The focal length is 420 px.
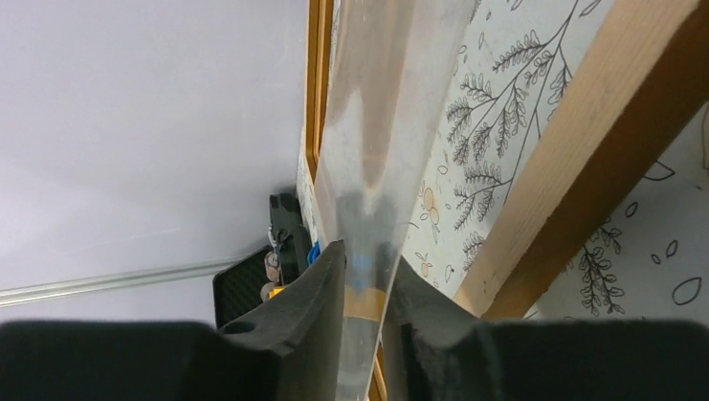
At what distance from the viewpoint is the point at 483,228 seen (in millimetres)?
167

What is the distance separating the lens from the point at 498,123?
14.9 cm

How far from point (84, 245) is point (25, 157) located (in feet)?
1.028

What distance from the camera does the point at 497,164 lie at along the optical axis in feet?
0.498

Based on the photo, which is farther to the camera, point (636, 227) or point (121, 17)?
point (121, 17)

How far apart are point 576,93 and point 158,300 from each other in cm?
109.4

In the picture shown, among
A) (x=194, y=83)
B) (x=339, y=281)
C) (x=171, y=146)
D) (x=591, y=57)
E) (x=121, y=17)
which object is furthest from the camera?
(x=171, y=146)

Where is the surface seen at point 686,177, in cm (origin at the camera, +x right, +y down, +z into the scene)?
(7.1, -0.5, 8.6)

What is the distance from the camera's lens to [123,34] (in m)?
0.437

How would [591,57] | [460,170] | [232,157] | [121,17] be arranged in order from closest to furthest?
[591,57], [460,170], [121,17], [232,157]

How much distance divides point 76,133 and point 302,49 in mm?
323

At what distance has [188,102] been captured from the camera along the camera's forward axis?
0.543 metres

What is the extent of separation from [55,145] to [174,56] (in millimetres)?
234

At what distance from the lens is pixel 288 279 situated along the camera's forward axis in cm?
68.8

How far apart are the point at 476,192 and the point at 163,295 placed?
1022 millimetres

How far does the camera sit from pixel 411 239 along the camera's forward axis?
244 millimetres

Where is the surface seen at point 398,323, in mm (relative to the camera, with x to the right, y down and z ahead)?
(8, 23, 77)

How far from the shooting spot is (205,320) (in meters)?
1.007

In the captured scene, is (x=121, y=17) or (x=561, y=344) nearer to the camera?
(x=561, y=344)

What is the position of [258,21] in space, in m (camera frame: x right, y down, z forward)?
(-0.105, -0.197, 0.456)

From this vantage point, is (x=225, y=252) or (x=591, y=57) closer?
(x=591, y=57)

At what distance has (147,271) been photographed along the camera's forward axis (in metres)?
1.011

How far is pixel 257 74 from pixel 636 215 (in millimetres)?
495
